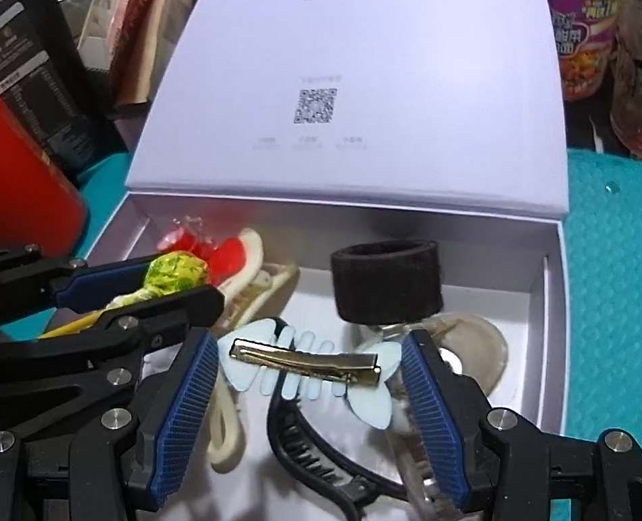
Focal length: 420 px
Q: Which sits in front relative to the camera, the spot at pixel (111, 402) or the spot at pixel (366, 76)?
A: the spot at pixel (111, 402)
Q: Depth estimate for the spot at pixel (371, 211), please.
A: 16.7 cm
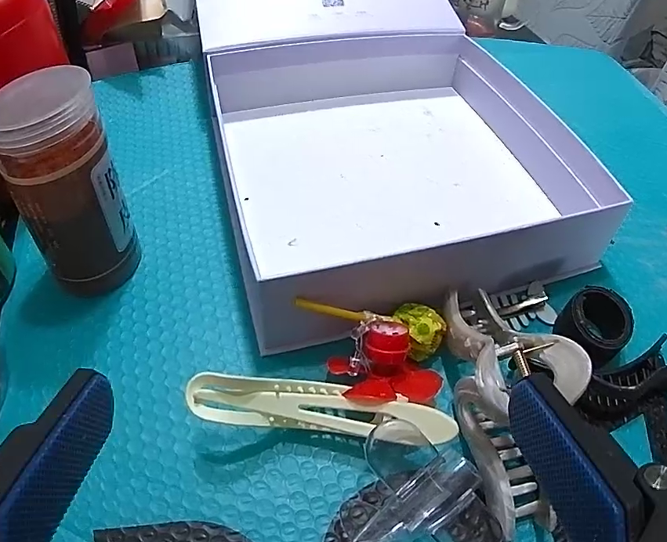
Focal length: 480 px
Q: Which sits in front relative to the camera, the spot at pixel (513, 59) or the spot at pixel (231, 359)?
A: the spot at pixel (231, 359)
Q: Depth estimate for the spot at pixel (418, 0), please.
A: 37.0 cm
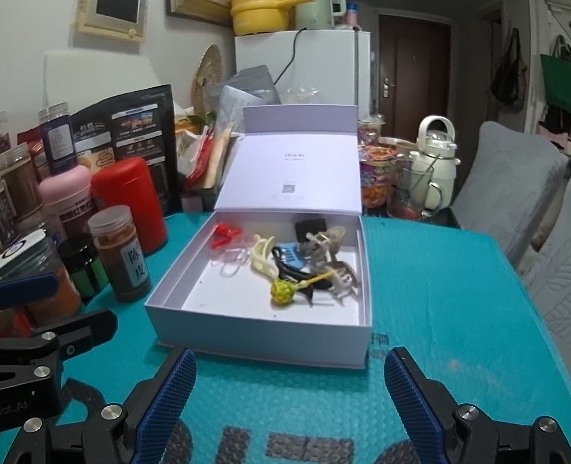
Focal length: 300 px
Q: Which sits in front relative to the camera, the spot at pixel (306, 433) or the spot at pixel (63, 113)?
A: the spot at pixel (306, 433)
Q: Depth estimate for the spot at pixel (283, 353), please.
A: 26.8 cm
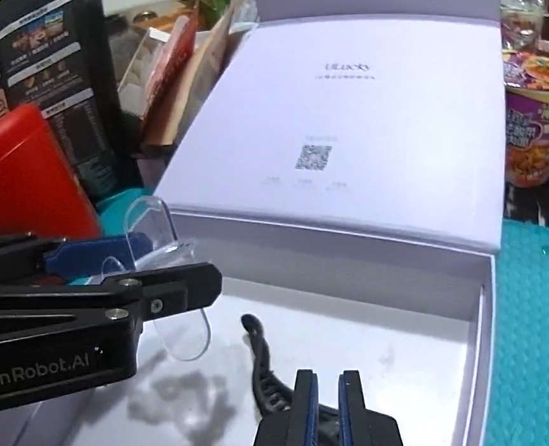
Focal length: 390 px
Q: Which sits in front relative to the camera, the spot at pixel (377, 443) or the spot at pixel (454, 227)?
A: the spot at pixel (377, 443)
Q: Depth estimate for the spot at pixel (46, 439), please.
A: 17.9 cm
